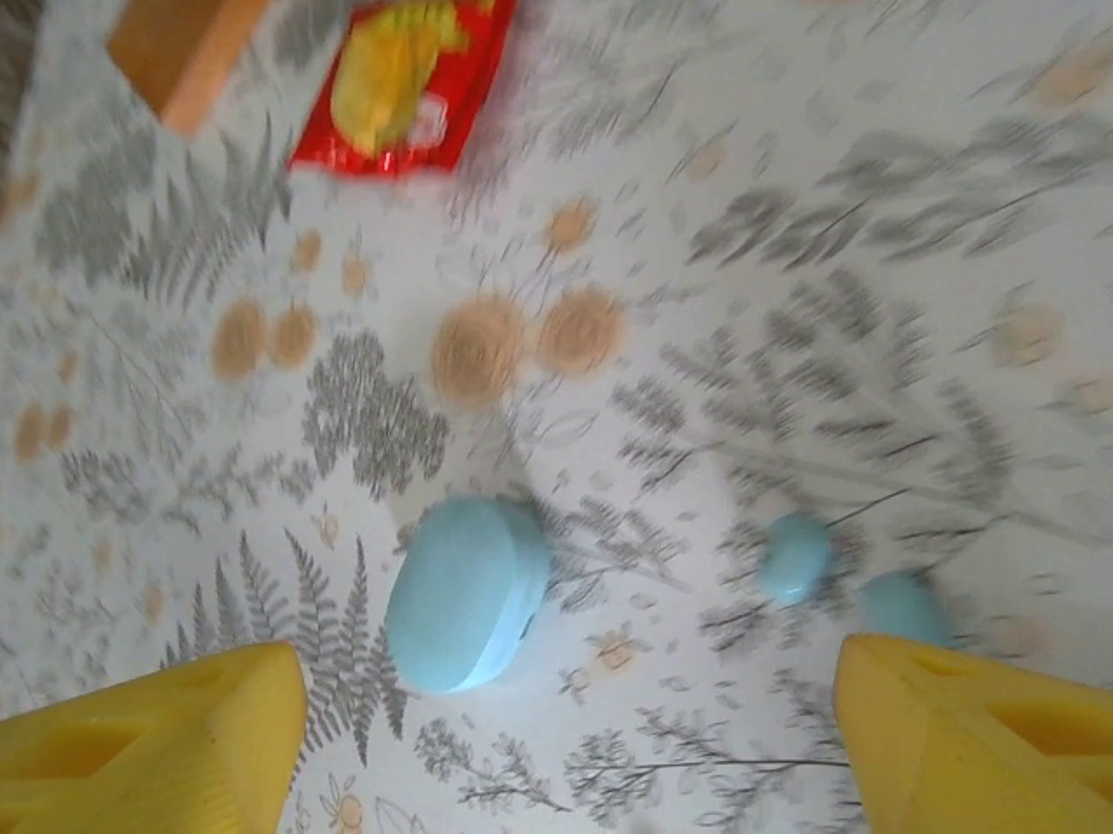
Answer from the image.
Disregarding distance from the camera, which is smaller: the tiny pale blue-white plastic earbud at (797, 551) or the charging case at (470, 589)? tiny pale blue-white plastic earbud
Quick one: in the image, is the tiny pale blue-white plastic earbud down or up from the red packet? down
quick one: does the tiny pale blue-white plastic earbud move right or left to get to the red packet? left
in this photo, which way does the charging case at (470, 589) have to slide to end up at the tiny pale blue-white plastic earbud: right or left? right
